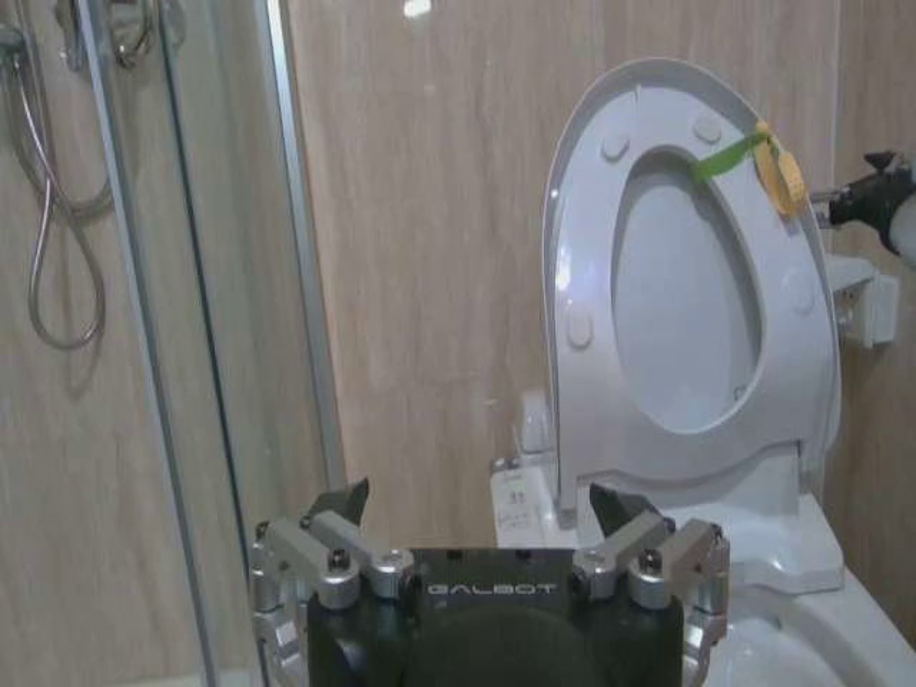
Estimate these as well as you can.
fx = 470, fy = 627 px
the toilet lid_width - 37.3 cm.
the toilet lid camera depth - 68.8 cm.
